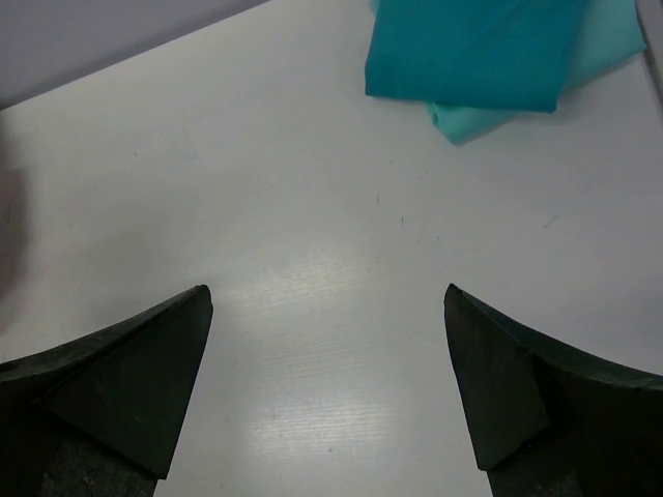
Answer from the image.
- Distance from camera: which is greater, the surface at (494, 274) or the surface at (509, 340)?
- the surface at (494, 274)
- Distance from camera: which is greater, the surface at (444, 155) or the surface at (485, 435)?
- the surface at (444, 155)
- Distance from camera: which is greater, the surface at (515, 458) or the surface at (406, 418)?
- the surface at (406, 418)
